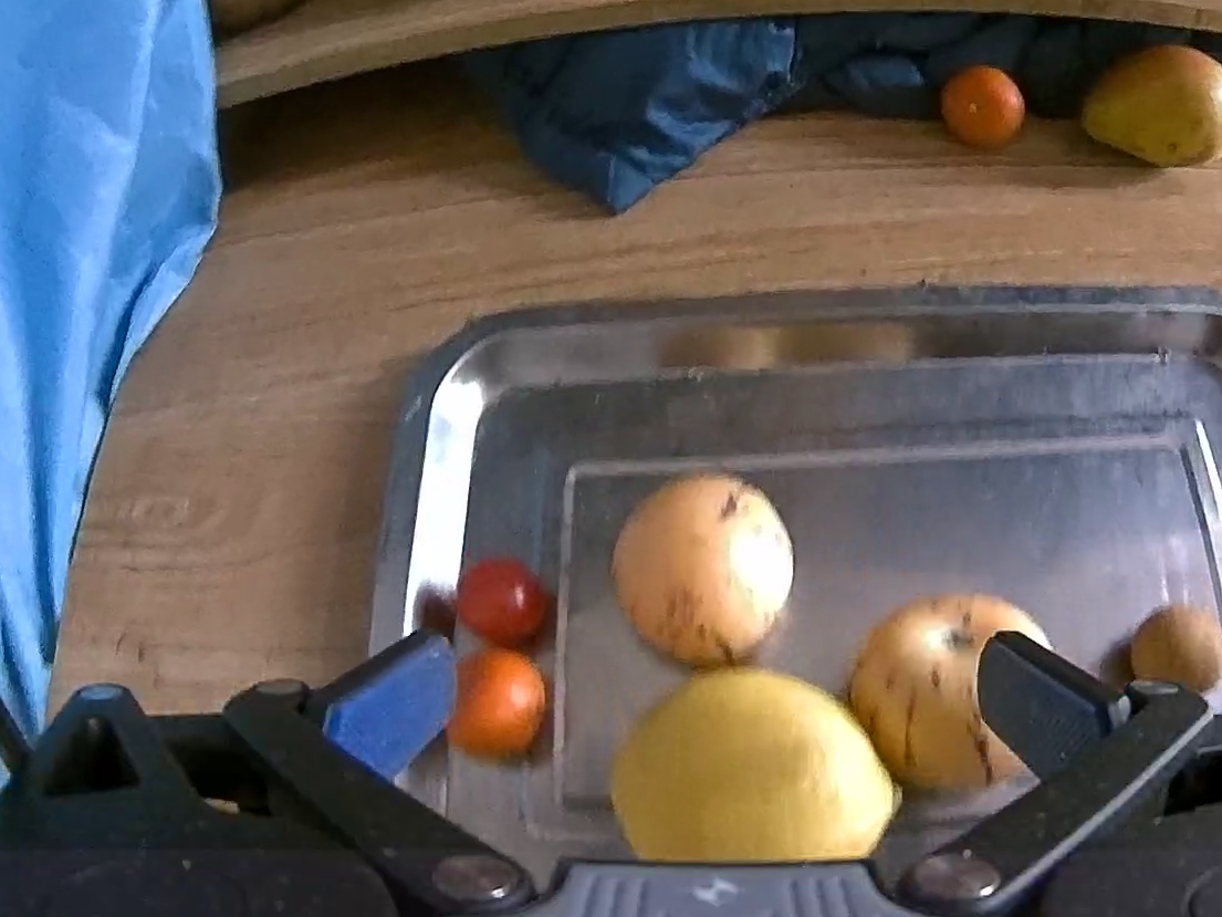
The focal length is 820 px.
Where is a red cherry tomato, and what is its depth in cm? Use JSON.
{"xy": [502, 601], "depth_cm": 21.5}
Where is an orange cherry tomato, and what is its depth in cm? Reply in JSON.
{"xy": [495, 701], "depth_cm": 19.7}
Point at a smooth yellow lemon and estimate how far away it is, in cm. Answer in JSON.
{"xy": [752, 767], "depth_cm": 16.0}
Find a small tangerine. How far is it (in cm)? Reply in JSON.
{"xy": [980, 106], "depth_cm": 29.0}
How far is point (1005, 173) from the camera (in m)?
0.303
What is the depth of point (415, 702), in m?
0.120
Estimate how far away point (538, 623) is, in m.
0.221
